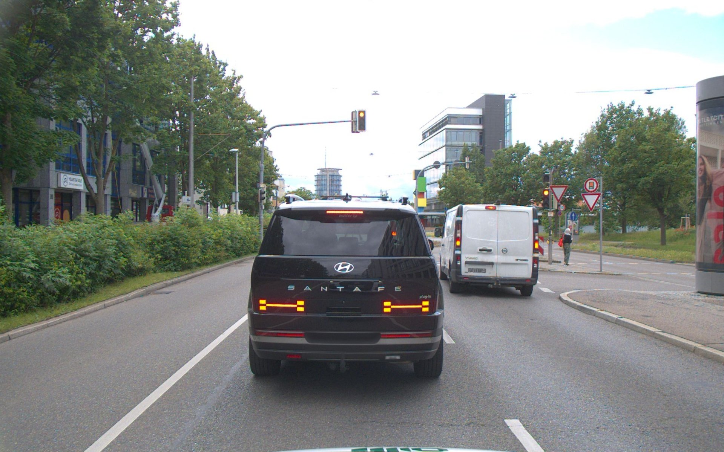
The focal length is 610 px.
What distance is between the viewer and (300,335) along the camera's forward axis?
517 cm

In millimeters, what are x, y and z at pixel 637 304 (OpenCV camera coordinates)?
(5092, 1480, 11509)

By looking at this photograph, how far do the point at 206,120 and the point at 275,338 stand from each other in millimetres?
39036

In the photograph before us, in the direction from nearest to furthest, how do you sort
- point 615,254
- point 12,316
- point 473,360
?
point 473,360 < point 12,316 < point 615,254

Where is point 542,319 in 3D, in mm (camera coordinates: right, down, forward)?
(2890, 1537, 10077)

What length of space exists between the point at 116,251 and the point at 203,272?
5094mm

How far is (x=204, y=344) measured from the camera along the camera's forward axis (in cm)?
775

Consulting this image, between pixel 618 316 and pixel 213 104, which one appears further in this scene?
pixel 213 104

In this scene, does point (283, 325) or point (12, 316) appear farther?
point (12, 316)

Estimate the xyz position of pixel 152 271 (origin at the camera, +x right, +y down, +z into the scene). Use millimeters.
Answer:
(-5828, 1269, 16473)

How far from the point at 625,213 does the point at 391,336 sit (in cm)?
6064

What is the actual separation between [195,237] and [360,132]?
11718 mm

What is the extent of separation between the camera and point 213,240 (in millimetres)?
20454

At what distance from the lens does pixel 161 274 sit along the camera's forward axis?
16849 millimetres

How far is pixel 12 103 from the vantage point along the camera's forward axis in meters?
18.7

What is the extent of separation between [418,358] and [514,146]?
65.3m

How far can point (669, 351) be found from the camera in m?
7.68

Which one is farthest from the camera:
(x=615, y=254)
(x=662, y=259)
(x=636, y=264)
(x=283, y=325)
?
(x=615, y=254)

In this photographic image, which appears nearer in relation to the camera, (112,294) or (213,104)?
(112,294)

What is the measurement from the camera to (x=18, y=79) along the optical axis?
19013 mm

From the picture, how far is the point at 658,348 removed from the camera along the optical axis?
25.5 ft

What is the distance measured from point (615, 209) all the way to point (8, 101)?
59.5 m

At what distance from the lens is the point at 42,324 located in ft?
31.2
